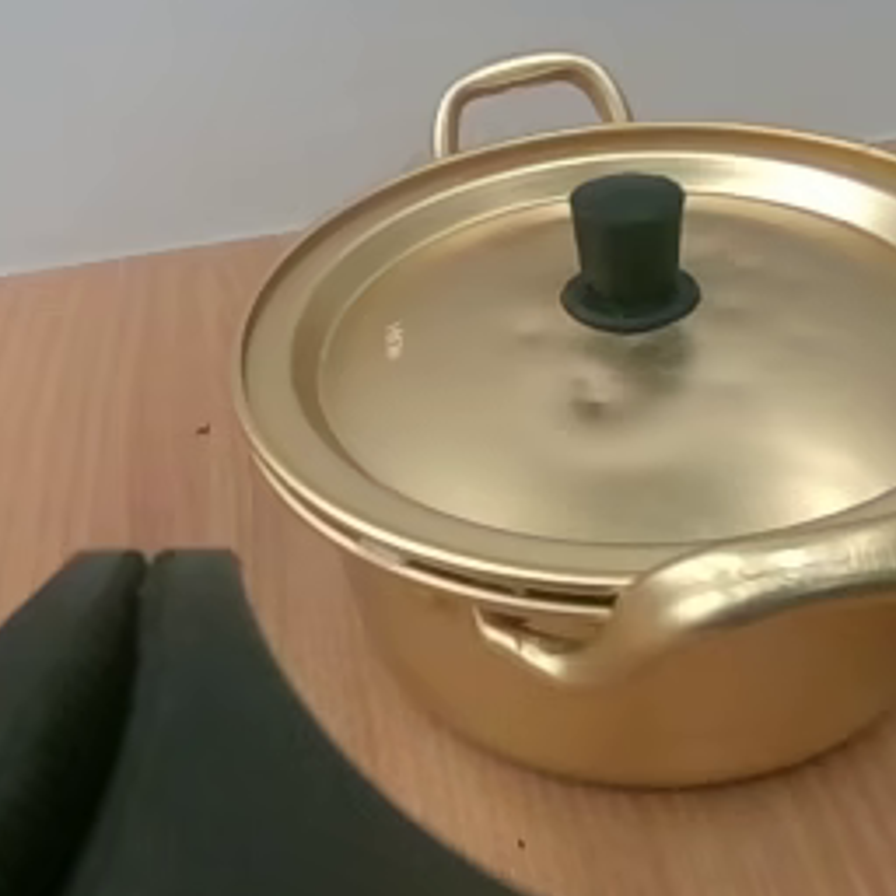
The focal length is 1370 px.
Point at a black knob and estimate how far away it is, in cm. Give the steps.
Location: (631, 253)
Edges: (630, 173), (630, 334)
Size in the image = 334 - 173 = 161 px
Real size ≈ 3.3 cm
Distance from the camera = focal length * real size / size in the image = 1370 * 3.3 / 161 = 28.1 cm
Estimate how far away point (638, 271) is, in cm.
27.4
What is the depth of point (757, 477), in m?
0.242
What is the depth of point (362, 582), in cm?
27.6
